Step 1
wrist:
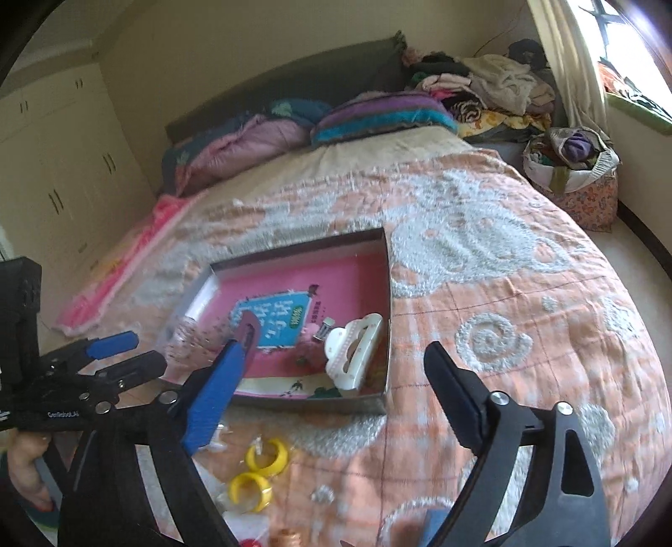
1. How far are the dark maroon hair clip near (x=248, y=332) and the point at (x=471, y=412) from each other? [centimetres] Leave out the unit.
25
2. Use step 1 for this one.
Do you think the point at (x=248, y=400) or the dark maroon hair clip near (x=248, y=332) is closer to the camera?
point at (x=248, y=400)
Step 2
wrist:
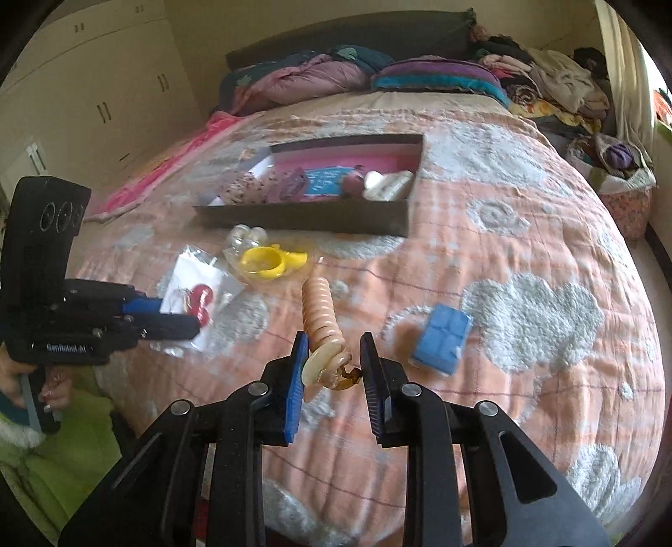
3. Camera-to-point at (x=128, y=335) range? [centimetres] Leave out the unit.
11
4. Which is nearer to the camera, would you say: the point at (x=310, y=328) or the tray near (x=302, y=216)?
point at (x=310, y=328)
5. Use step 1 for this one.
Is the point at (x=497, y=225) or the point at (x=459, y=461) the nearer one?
point at (x=459, y=461)
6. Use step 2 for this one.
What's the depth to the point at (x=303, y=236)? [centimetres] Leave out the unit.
28
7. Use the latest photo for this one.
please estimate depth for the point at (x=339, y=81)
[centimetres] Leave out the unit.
107
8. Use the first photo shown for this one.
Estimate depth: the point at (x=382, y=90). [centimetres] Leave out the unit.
146
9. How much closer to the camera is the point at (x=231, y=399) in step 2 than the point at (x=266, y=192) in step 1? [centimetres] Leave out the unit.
68
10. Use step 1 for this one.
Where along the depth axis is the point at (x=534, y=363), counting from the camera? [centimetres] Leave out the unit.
17
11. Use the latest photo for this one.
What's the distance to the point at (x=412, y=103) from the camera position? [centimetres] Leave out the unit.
72
